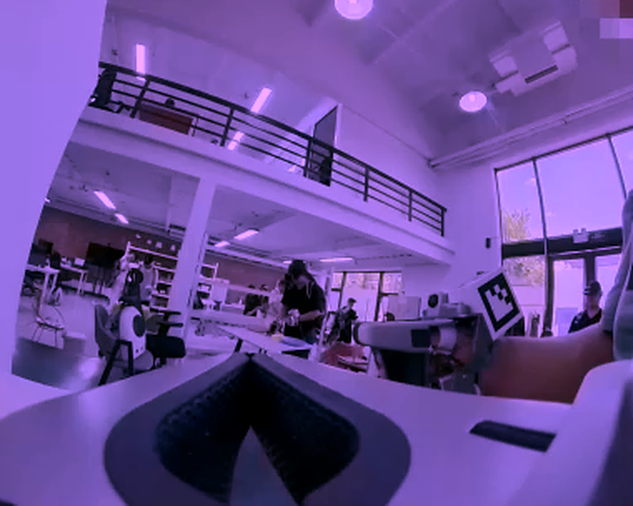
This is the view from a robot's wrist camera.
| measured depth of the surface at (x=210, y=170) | 8.8 ft |
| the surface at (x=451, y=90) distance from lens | 14.2 ft |
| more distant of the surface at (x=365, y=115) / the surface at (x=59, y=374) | The surface at (x=365, y=115) |
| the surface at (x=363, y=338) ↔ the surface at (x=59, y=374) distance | 9.1 ft |
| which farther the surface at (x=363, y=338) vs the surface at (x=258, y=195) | The surface at (x=258, y=195) |
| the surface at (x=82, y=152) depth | 6.9 ft |
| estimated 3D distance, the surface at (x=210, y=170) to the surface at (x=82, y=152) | 5.8 ft |
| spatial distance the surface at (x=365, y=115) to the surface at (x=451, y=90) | 6.2 ft |
